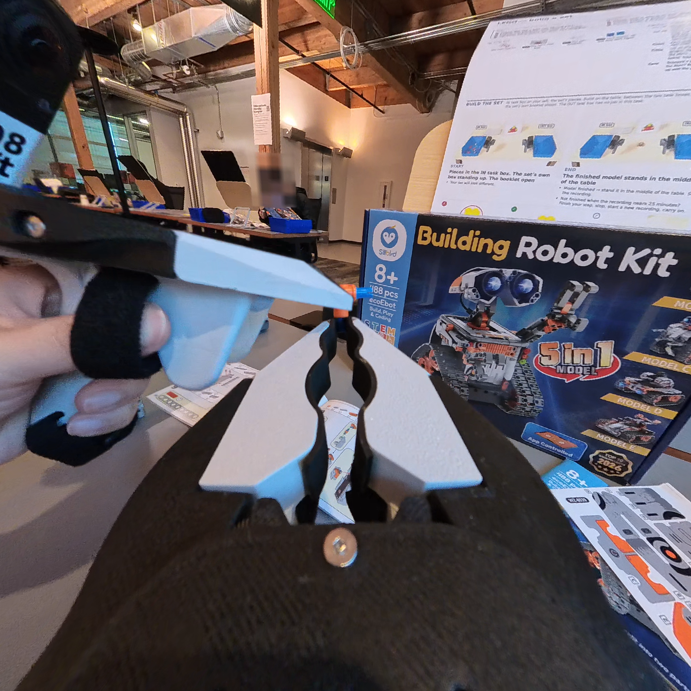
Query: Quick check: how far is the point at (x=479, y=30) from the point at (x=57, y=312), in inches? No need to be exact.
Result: 237
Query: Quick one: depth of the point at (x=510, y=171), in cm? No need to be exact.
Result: 37
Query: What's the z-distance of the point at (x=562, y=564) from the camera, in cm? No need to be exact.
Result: 5
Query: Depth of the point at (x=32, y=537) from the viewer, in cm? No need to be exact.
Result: 20
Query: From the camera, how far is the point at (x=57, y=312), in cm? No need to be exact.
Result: 12
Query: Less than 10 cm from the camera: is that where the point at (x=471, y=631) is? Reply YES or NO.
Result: YES.
